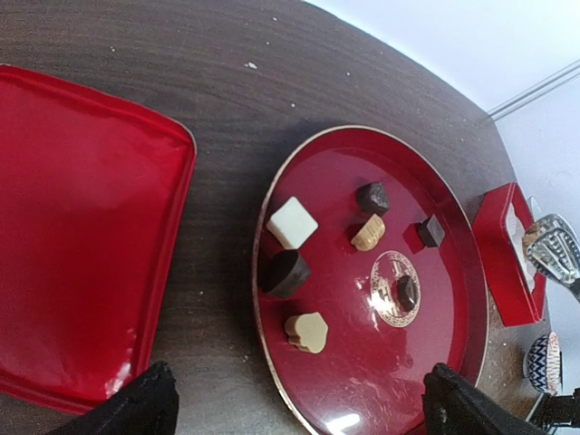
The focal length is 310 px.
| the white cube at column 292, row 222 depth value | 0.201 m |
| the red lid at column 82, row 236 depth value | 0.143 m |
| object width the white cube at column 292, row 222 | 0.028 m |
